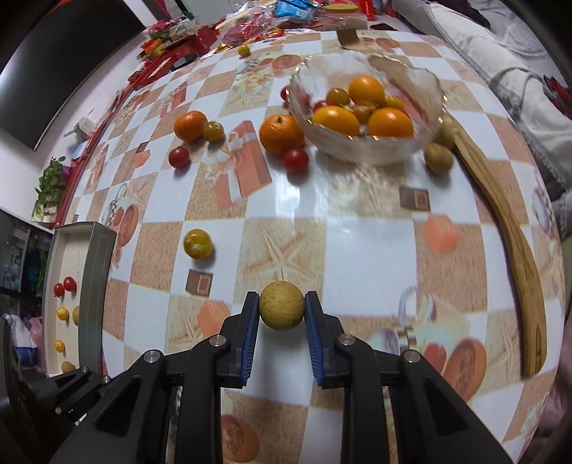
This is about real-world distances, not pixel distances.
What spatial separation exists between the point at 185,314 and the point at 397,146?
0.194 meters

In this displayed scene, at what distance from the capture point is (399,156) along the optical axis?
0.125 m

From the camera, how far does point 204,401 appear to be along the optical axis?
0.159ft

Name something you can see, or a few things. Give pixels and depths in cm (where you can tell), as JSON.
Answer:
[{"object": "curved wooden spatula", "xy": [515, 243]}, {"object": "dimpled tangerine", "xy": [281, 134], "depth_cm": 15.5}, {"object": "glass bowl", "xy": [434, 93]}]

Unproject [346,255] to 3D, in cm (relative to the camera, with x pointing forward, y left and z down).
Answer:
(14.0, -4.3, 0.7)

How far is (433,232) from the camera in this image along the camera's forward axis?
12.7cm

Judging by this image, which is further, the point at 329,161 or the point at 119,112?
the point at 119,112

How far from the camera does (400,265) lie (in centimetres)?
12.9

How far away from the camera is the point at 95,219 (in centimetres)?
24.9

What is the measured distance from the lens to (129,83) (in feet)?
4.136

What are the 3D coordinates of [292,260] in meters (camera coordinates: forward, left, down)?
(0.150, -0.008, 0.011)

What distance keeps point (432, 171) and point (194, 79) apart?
394mm

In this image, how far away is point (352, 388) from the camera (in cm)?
5.4

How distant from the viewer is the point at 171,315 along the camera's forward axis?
6.41 inches

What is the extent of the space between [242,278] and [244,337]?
7.6 cm

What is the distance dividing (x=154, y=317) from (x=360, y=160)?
212 mm

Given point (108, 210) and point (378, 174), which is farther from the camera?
point (108, 210)

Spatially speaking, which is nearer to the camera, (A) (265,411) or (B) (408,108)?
(A) (265,411)
